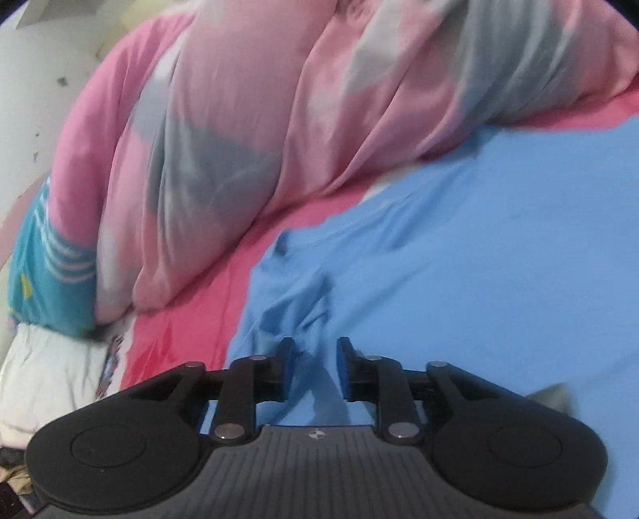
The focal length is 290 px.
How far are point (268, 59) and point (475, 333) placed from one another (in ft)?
0.95

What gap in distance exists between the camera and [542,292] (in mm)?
123

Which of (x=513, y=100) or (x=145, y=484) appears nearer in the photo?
(x=145, y=484)

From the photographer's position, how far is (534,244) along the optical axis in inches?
5.55

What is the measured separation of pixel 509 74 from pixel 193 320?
1.309ft

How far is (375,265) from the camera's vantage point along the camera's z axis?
0.679ft

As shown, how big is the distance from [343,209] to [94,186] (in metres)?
0.36

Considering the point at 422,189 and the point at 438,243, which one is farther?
the point at 422,189

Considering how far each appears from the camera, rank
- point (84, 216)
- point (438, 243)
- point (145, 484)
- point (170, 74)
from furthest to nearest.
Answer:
point (84, 216)
point (170, 74)
point (438, 243)
point (145, 484)

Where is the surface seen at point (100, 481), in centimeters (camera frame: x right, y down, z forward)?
(-3.9, 3.8, 3.4)

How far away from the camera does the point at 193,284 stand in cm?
37.1

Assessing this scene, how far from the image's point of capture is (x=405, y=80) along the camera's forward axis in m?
0.19

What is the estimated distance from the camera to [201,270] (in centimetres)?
36.0

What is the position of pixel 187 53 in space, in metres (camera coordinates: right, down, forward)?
(-0.133, -0.228, 0.229)

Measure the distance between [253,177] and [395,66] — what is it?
17.7 cm

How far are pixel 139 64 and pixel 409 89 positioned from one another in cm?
36.4

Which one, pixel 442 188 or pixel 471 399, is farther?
pixel 442 188

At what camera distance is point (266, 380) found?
0.305ft

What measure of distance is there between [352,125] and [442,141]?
77 millimetres

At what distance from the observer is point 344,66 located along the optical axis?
0.24 meters

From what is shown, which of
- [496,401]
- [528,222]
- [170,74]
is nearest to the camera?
[496,401]

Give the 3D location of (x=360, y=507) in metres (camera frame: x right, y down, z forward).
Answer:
(0.007, 0.038, 0.037)

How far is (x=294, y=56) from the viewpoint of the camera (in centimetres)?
24.3
